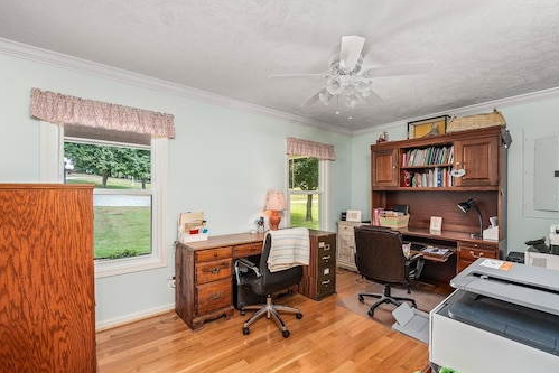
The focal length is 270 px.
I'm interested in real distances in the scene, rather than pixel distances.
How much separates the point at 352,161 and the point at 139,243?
11.6 feet

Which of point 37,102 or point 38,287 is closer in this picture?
point 38,287

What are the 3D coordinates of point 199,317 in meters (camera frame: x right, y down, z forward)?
(-0.72, 1.20, 2.49)

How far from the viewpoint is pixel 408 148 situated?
12.4ft

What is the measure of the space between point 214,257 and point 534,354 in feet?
7.73

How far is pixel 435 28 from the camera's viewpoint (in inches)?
72.7

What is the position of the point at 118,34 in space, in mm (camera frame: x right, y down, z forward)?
(-1145, -1080, 1995)

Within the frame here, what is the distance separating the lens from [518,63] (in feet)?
7.58

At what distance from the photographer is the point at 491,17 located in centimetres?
173

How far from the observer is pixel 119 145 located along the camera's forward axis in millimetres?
2685

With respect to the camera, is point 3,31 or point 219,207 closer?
point 3,31

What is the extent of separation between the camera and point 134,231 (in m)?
2.77

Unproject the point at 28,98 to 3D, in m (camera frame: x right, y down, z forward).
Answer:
(-2.00, -0.70, 2.23)

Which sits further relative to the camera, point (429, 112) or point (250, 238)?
point (429, 112)

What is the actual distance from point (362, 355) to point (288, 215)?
2.08m

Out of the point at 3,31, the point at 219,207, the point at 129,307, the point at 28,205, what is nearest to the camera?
the point at 28,205

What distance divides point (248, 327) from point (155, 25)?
2458 millimetres

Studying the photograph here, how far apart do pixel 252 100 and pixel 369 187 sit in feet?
7.97

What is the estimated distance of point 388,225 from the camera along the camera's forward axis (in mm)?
3764

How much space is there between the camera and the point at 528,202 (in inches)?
119

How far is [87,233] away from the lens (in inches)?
70.0

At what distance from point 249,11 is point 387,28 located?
2.98 feet

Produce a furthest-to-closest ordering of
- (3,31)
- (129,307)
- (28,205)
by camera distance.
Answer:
1. (129,307)
2. (3,31)
3. (28,205)
